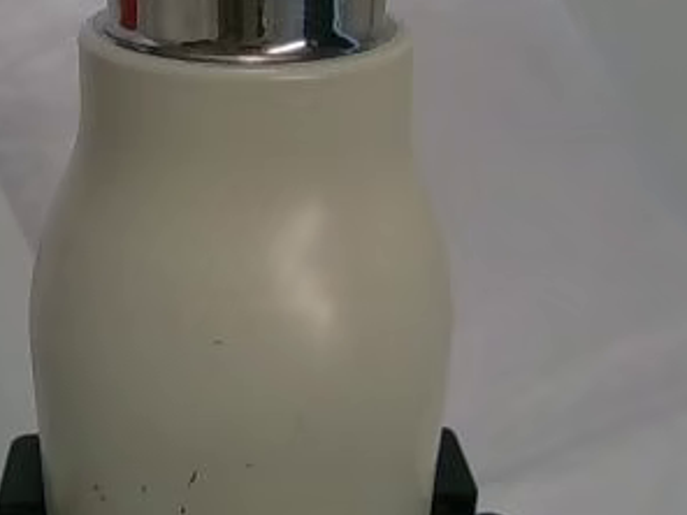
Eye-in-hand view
How much farther the point at [428, 474] is than the point at [186, 126] from the camera: 38 millimetres.
The depth of the point at [230, 455] is 132 millimetres.
The camera sees the point at [326, 446] at a depth of 136 millimetres.
